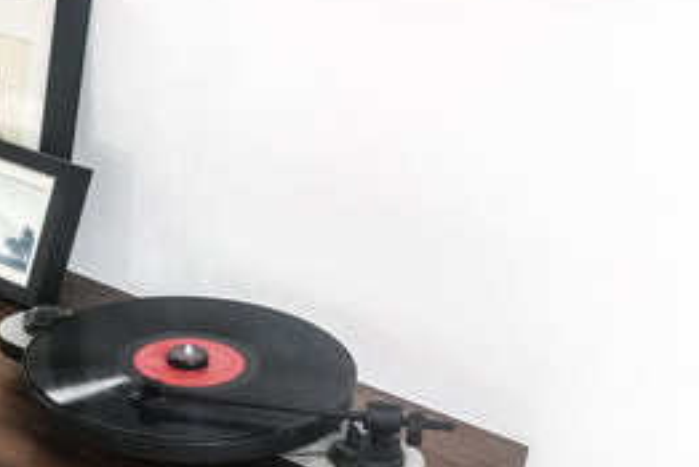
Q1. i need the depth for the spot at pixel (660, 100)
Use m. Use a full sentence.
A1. In camera coordinates, the spot at pixel (660, 100) has a depth of 1.87 m.

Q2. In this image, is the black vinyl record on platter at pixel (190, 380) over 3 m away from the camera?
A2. no

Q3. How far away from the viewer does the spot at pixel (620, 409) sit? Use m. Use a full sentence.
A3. The camera's distance to the spot at pixel (620, 409) comes out to 1.99 m.

